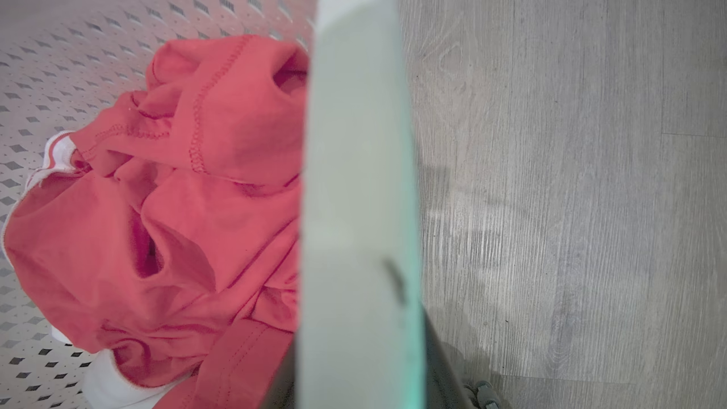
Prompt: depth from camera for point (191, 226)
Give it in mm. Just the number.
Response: 122

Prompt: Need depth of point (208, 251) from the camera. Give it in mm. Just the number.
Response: 123

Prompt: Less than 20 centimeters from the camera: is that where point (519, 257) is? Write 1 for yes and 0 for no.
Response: 0

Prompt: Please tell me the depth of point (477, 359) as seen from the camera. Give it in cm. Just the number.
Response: 32.9

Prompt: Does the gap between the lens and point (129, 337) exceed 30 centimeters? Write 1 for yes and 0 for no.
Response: 0

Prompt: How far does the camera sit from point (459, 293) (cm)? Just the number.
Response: 33.6

